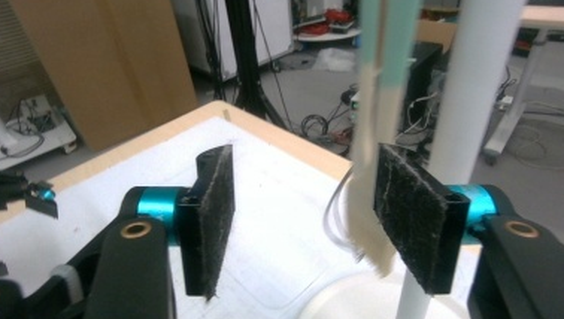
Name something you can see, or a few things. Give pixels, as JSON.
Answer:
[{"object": "spatula", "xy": [369, 203]}]

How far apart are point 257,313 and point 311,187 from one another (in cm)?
22.4

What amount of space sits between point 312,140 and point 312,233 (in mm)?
1344

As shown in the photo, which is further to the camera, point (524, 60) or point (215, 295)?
point (524, 60)

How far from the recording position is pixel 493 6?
4.30 inches

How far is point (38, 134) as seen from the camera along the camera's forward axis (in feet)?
6.38

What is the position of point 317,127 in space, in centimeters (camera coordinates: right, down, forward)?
(20.1, -18.5, 188.0)

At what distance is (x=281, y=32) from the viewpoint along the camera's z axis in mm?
2556

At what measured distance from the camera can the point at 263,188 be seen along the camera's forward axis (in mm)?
547

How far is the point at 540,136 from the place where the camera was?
5.252 feet

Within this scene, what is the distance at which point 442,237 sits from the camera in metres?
0.07

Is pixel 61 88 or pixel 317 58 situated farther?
pixel 317 58

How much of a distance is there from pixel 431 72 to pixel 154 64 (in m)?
1.55

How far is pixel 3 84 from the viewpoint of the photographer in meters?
2.20

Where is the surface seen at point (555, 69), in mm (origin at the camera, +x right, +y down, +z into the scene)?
(1759, -581, 2121)

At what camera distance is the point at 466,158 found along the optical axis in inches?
5.89

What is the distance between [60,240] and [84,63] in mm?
1517

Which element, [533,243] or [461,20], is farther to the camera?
[461,20]
